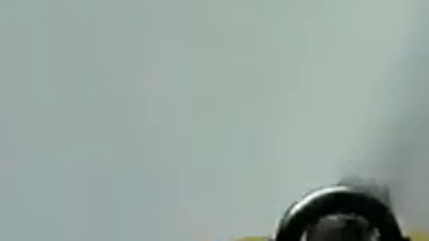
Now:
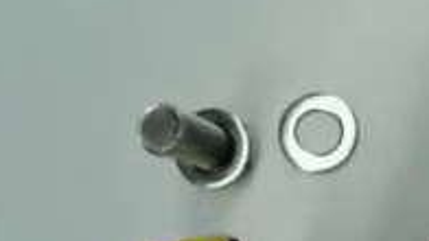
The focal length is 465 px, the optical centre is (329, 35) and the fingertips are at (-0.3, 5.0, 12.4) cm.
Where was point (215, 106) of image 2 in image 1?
[357, 163]
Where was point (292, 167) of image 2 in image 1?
out of view
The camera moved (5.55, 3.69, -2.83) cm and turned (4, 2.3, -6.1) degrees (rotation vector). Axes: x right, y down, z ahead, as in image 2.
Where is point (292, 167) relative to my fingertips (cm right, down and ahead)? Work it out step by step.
Match in image 1: out of view, so can't triangulate
Depth ≈ 21.1 cm
Right of the camera ≈ -1.8 cm
Down from the camera ≈ 6.2 cm
Offset = (right, down, depth) − fingertips = (-1.8, 6.2, 21.1) − (-0.3, 5.0, 12.4) = (-1.5, 1.2, 8.7) cm
Between the fingers? no
